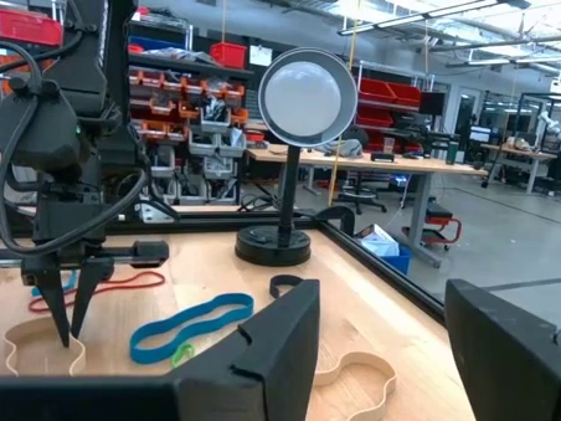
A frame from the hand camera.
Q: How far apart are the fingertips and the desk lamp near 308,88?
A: about 432 millimetres
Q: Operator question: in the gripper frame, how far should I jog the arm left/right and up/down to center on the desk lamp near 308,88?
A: 53 millimetres to the left and 38 millimetres up
